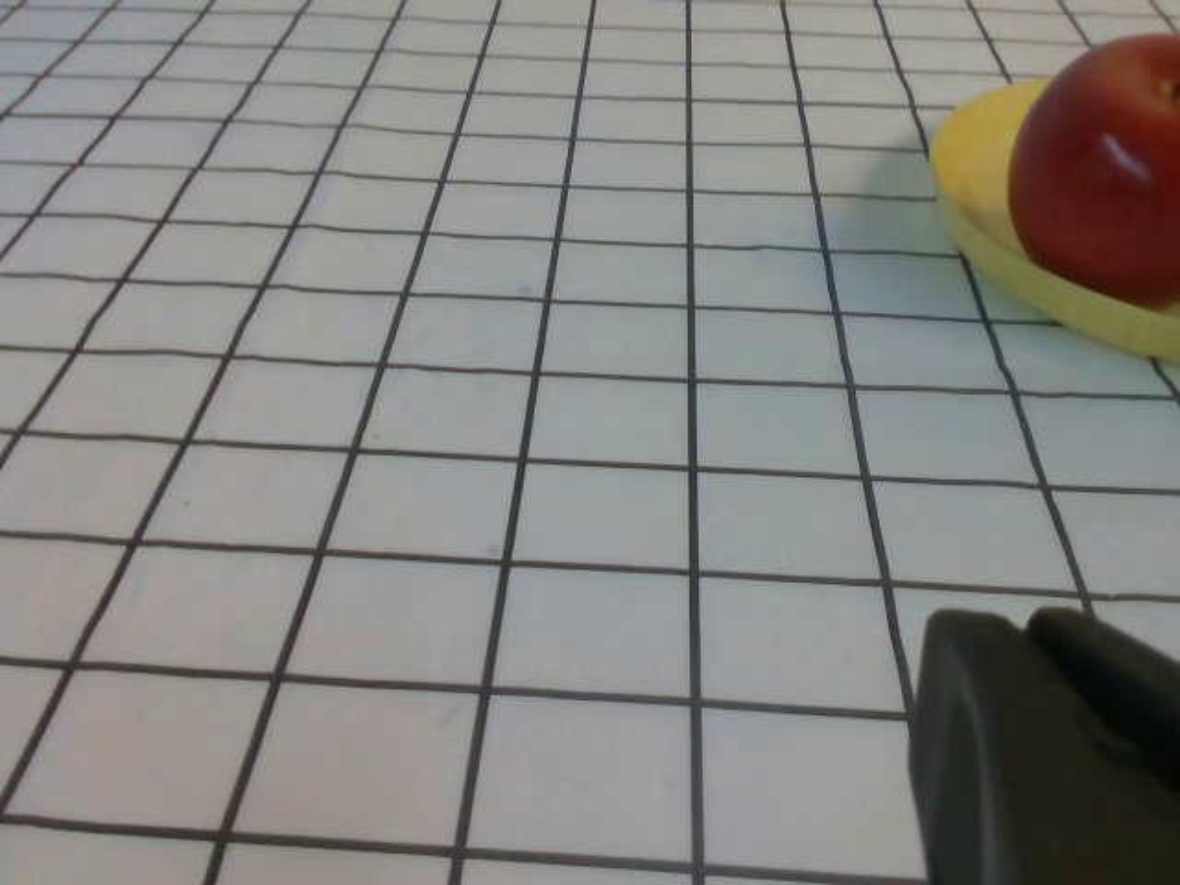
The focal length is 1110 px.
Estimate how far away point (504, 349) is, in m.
0.356
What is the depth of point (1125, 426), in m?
0.324
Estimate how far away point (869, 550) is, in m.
0.290
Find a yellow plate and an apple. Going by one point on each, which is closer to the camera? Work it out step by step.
Yellow plate: pixel (972, 146), depth ≈ 43.2 cm
Apple: pixel (1096, 155), depth ≈ 32.2 cm
Comparison: 32.2 < 43.2
Closer: apple
